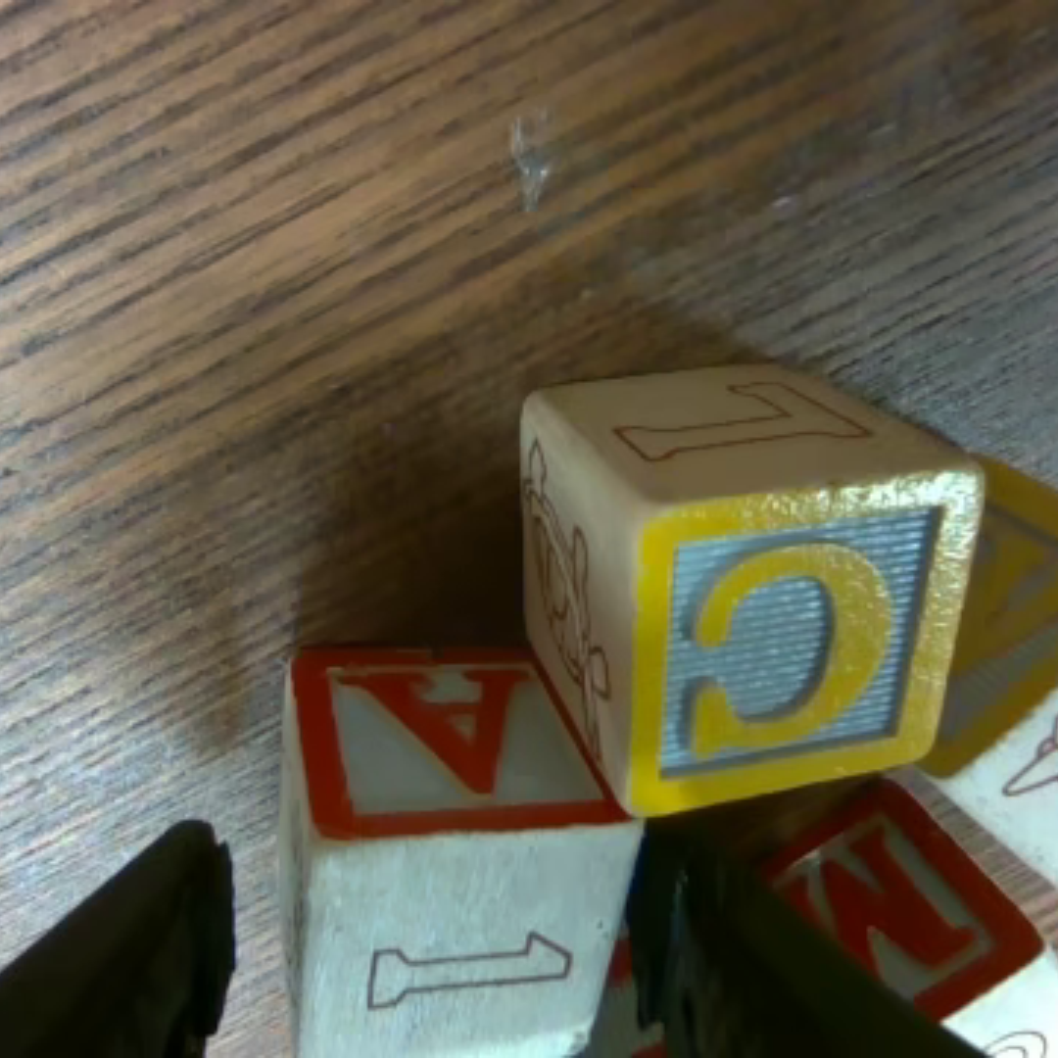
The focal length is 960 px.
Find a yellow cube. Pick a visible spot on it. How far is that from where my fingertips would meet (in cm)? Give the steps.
Where the fingertips would meet: at (438, 869), depth ≈ 9.5 cm
Yellow cube: at (753, 515), depth ≈ 6.9 cm
Forward = object depth − fingertip depth = 6.9 − 9.5 = -2.6 cm
Right of the fingertips ≈ 2.3 cm
Down from the fingertips ≈ -3.5 cm
Straight-line distance = √(forward² + right² + down²) = √((-2.6)² + 2.3² + (-3.5)²) = 4.9 cm
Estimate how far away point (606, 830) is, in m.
0.079
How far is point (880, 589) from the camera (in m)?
0.075
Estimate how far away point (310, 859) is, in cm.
7.6
